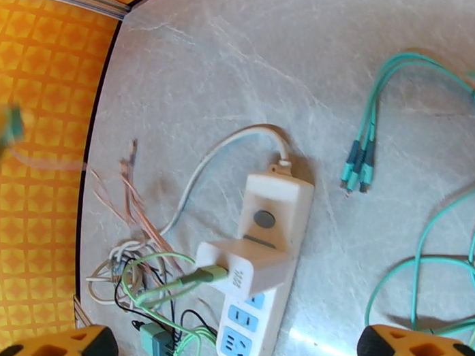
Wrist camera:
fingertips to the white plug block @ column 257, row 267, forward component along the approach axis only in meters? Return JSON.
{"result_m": 0.079}
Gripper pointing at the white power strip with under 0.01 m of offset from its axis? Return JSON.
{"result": false}
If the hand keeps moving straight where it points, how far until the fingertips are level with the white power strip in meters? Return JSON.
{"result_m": 0.136}
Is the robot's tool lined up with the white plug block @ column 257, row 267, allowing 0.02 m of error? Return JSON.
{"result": false}
